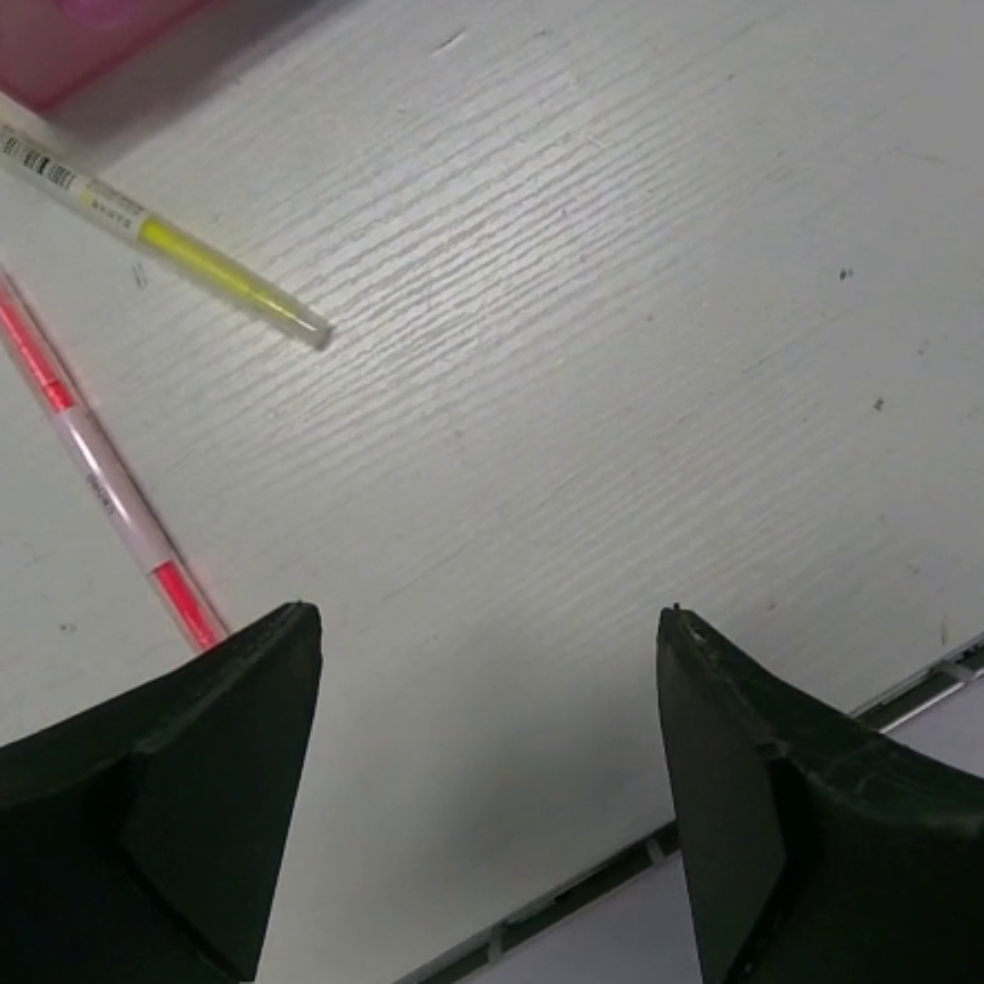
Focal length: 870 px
Right or left: which way to slide the gripper toward the yellow pen at <72, 187>?
Left.
Which way is the red-pink pen at <105, 475>, left or right of the gripper jaws?
Left.
Does reaching the pink bin at <36, 43> mean moving the hand left or right?
Left.
